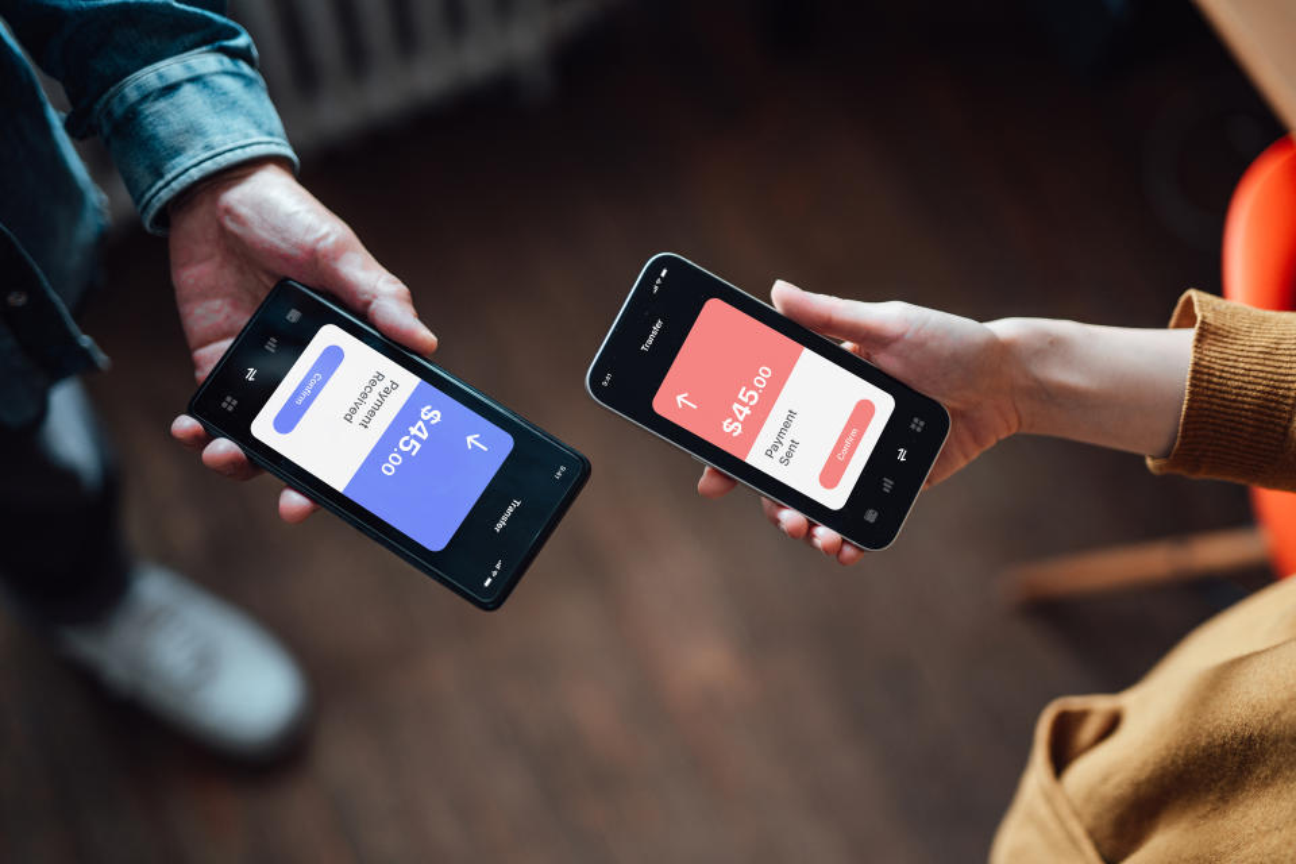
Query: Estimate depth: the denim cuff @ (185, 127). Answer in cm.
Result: That's 72 centimeters.
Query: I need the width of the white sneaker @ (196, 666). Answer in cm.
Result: About 9 centimeters.
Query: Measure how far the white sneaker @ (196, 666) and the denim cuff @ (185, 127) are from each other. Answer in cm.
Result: About 45 centimeters, straight-line.
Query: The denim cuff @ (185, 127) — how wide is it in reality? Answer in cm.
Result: Close to 8 centimeters.
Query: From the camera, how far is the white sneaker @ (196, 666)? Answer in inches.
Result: It's 40 inches away.
